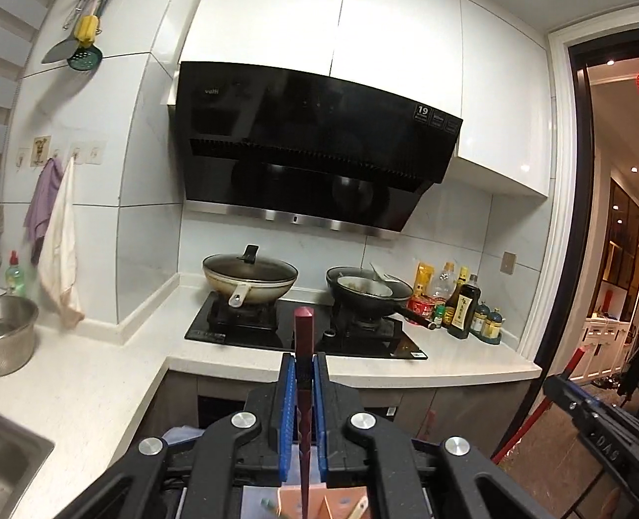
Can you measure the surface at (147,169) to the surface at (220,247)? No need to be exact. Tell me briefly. About 549 mm apart.
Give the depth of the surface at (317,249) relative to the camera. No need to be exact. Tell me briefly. About 1305 mm.
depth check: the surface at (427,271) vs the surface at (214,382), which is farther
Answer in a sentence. The surface at (427,271) is deeper.
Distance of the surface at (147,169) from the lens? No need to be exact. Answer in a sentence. The depth is 732 mm.
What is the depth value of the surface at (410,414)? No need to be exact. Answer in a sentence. Its depth is about 852 mm.
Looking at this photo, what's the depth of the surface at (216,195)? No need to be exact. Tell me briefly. 1109 mm.
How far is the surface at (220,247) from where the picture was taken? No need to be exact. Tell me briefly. Roughly 1236 mm from the viewpoint.
